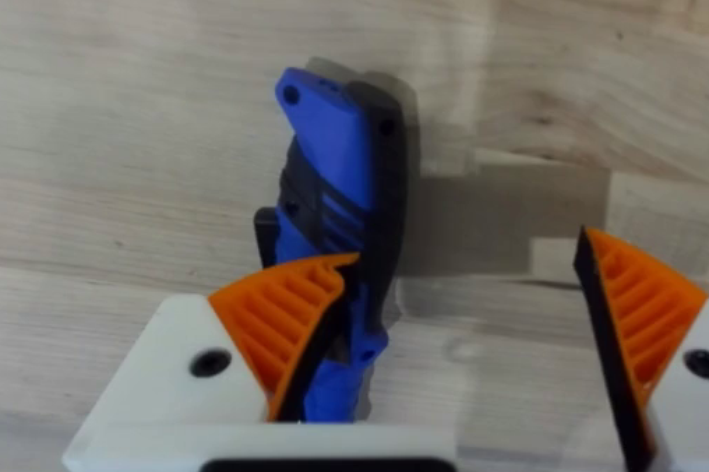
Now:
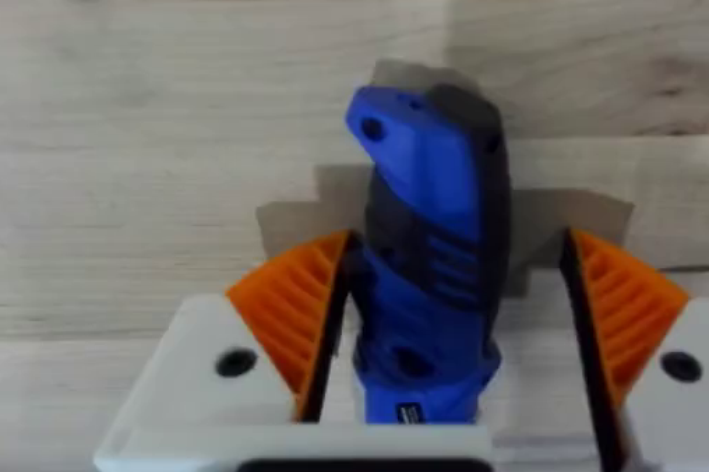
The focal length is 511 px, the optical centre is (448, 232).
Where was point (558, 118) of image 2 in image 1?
[453, 125]
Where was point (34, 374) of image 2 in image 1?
out of view
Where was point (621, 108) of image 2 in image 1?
[504, 127]
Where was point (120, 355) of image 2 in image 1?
[17, 289]
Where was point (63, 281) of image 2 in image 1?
out of view
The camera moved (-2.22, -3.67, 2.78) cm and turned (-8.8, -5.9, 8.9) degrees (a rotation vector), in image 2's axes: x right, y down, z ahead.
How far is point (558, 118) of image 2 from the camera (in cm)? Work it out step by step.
Match in image 1: (453, 125)
Lens distortion: small
With the camera's turn undone = (453, 125) rotated by (8.8, 5.9, -8.9) degrees = (483, 36)
Parallax in y = 36 - 118 = -82 px
Pixels from centre = 36 - 232 = -196 px
Depth = (focal length * move down - pixels from centre * move ahead) / parallax = (511 * (-3.67) - (-196) * 2.78) / (-82) = (-1875.37 - (-544.88)) / (-82) = -1330.49 / (-82) = 16.2 cm
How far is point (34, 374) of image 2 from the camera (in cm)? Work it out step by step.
Match in image 1: out of view, so can't triangulate
Depth by eye: about 22.6 cm
